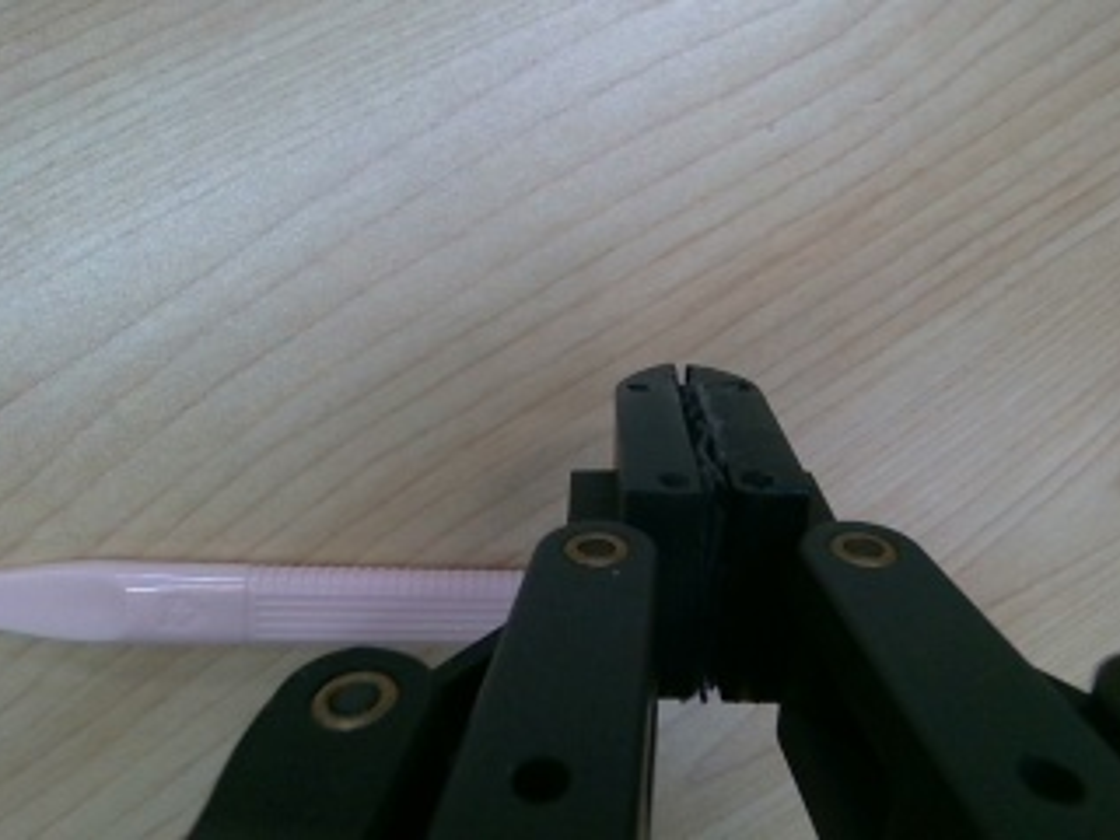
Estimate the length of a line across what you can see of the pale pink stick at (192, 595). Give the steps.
Actual size: about 1.2 cm
Opposite edges: (192, 565), (192, 642)
Size in the image = 642 - 565 = 77 px
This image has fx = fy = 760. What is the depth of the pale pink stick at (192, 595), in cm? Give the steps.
Distance = focal length * actual size / size in the image = 760 * 1.2 / 77 = 11.8 cm
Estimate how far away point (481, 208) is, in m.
0.12
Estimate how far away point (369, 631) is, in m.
0.12
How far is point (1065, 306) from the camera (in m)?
0.15
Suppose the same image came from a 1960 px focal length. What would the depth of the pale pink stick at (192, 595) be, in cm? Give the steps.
Distance = focal length * actual size / size in the image = 1960 * 1.2 / 77 = 30.5 cm
